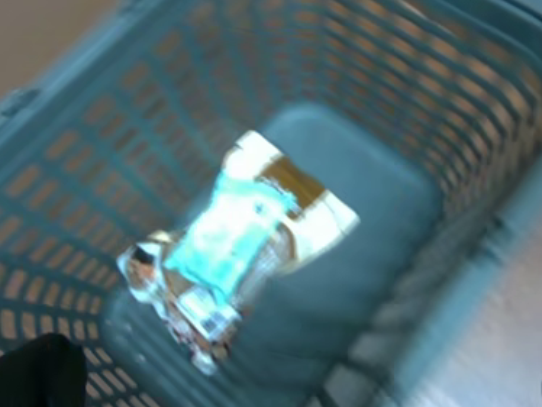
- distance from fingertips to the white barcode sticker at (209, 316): 381 mm
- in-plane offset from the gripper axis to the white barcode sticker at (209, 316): 91 mm to the left and 234 mm down
